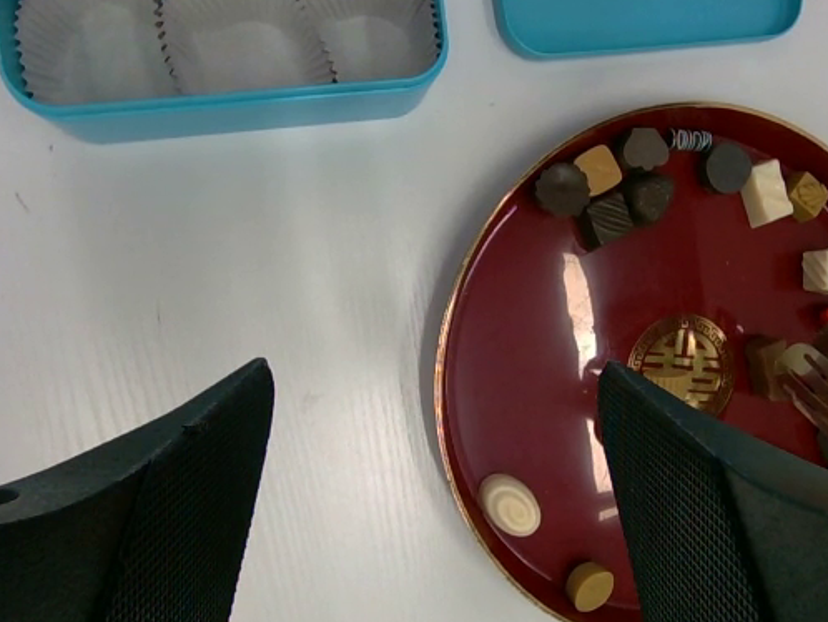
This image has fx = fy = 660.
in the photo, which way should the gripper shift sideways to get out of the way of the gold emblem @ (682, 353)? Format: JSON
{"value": "left"}

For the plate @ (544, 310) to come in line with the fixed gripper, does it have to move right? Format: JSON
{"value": false}

